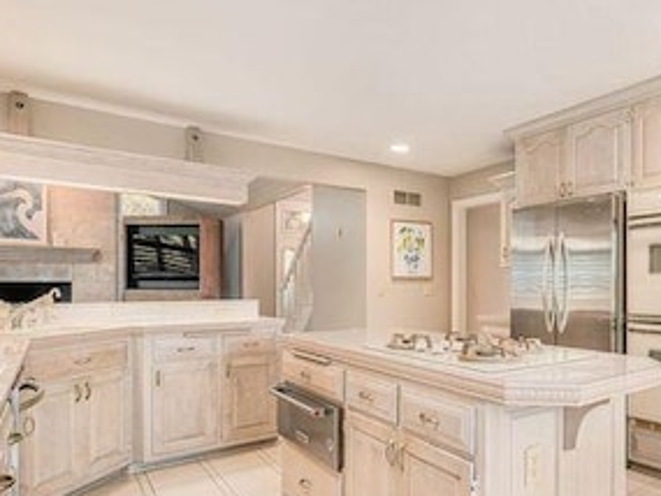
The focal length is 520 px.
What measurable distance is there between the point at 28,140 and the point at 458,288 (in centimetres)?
390

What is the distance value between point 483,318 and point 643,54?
114 inches

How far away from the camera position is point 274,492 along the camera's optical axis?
3.11m

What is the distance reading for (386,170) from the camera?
555 centimetres

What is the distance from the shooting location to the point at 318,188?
16.7 feet

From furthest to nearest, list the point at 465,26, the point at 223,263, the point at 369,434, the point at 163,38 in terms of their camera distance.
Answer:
the point at 223,263, the point at 163,38, the point at 465,26, the point at 369,434

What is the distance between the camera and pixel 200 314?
14.2ft

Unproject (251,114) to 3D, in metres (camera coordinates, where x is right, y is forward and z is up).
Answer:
(-0.49, 4.27, 0.97)

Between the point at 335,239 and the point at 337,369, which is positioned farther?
the point at 335,239

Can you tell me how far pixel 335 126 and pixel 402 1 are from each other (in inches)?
76.3

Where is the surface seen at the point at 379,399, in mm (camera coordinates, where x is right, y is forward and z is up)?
(201, 1908, -568)

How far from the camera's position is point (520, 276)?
3713mm

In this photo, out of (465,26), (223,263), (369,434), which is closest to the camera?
(369,434)

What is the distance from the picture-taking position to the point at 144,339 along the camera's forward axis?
3.72 metres

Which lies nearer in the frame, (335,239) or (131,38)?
(131,38)

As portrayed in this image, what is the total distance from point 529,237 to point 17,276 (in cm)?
333

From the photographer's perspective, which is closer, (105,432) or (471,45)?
(471,45)

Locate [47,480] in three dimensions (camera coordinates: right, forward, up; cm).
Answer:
(-138, 307, -123)

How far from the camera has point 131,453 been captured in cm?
364

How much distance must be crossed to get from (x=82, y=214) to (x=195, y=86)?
114 cm

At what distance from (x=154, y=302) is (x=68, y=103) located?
1.46m

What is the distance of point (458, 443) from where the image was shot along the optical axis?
1.49 m

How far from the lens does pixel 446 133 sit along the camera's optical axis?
14.4 ft
